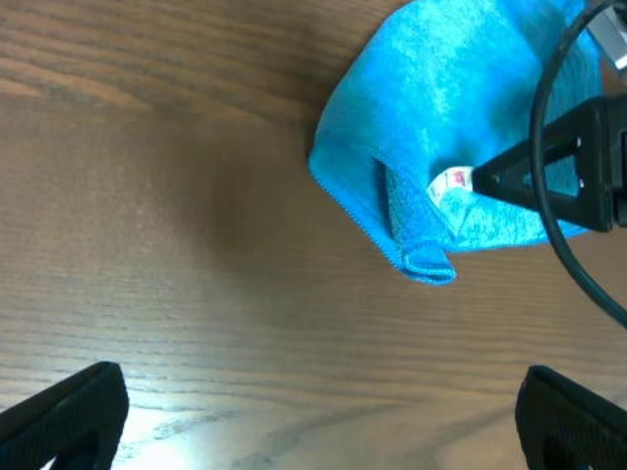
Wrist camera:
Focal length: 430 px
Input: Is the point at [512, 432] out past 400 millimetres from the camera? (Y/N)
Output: N
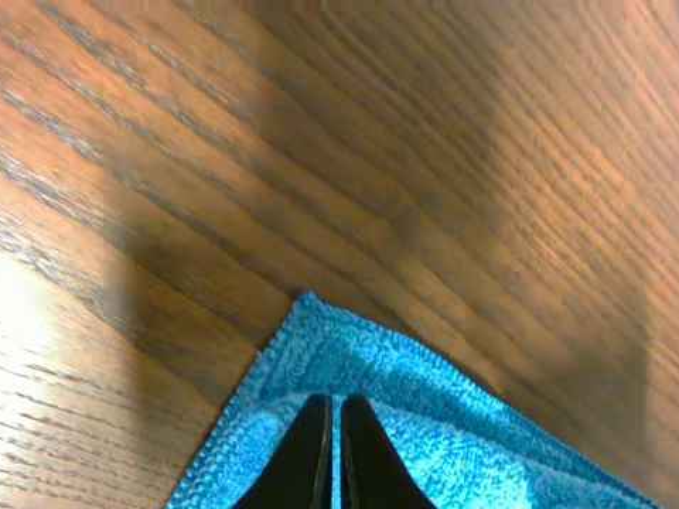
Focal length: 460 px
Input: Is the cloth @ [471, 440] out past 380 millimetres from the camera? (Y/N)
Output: N
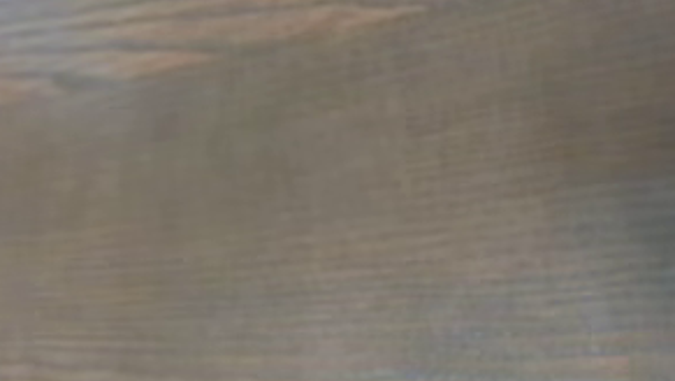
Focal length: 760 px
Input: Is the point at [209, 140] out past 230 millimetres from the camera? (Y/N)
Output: Y
